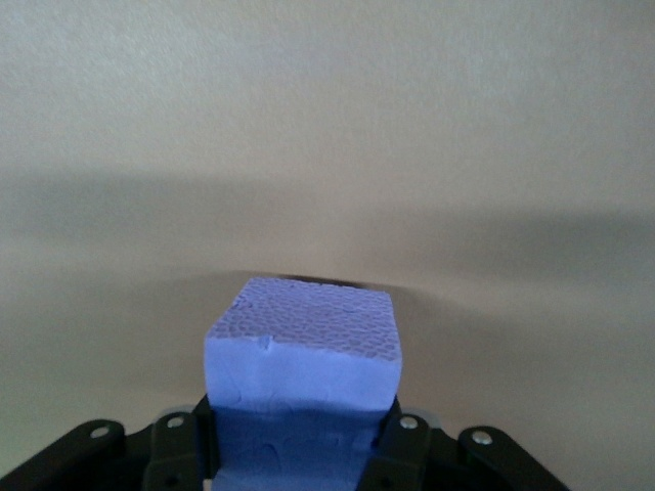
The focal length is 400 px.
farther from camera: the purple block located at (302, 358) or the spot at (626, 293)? the spot at (626, 293)
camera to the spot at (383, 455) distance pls 0.096 m
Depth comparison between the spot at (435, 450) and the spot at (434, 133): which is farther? the spot at (434, 133)
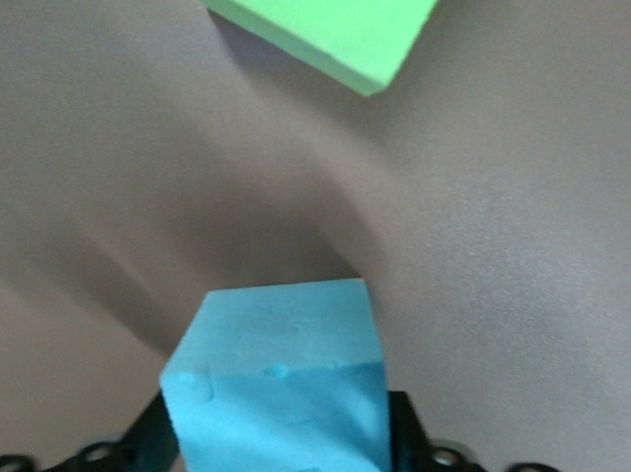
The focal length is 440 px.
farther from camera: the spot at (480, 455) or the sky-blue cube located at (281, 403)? the spot at (480, 455)
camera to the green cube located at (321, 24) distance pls 0.089 m
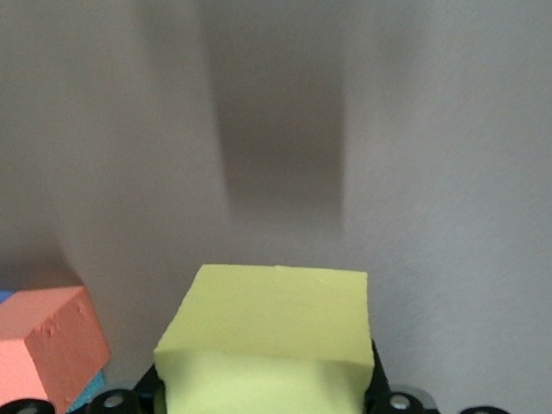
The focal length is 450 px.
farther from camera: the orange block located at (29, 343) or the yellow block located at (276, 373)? the orange block
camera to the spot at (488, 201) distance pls 0.238 m
